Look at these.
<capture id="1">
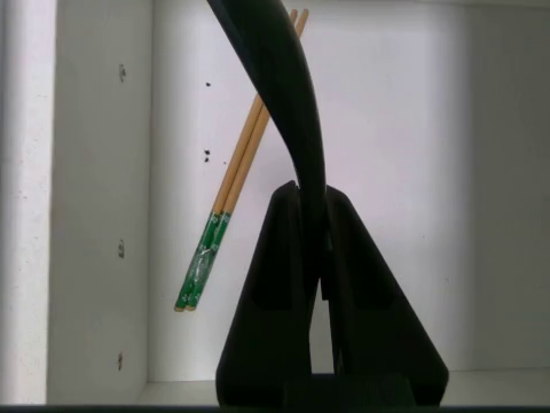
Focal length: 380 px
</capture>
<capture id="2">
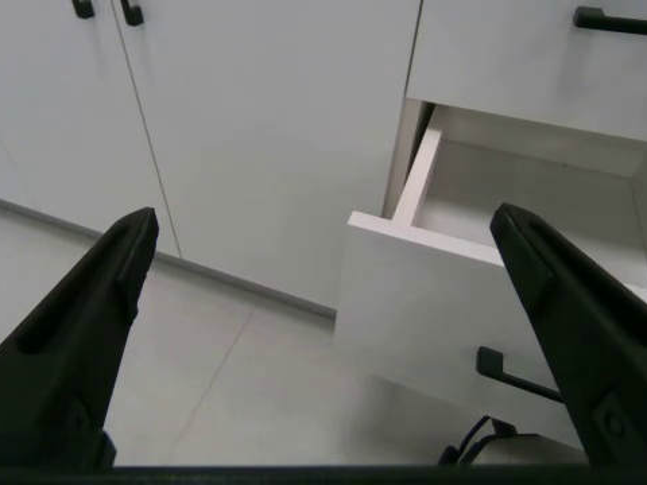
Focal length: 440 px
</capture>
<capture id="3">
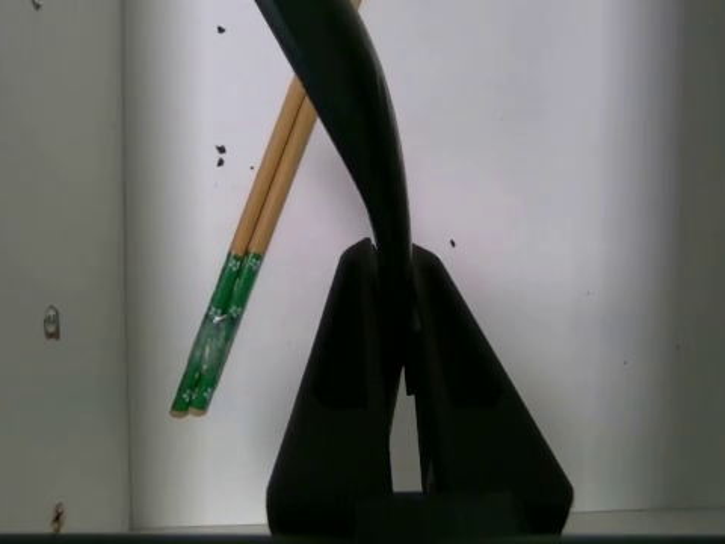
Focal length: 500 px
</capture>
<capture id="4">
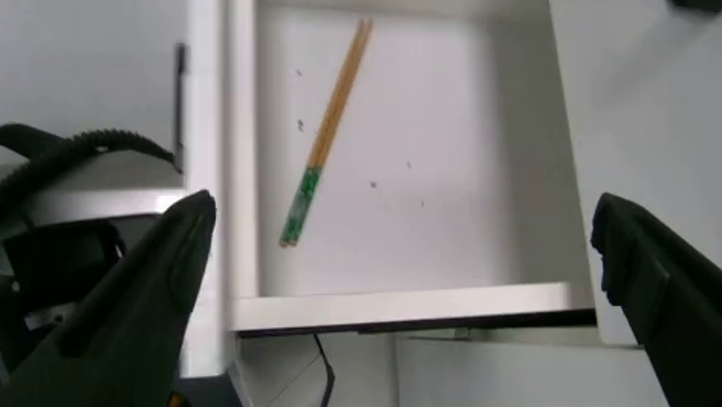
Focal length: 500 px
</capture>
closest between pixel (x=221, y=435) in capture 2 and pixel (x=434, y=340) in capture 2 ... pixel (x=434, y=340) in capture 2
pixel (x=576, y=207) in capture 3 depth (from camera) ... 21 centimetres
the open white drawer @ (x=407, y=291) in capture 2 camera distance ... 36 centimetres
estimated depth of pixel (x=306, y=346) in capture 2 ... 83 centimetres
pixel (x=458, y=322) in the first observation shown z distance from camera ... 26 centimetres
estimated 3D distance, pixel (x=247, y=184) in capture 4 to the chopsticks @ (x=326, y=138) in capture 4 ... 17 centimetres
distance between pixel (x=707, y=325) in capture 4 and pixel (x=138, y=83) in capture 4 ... 87 centimetres
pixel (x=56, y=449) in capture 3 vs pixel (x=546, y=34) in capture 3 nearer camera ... pixel (x=56, y=449) in capture 3
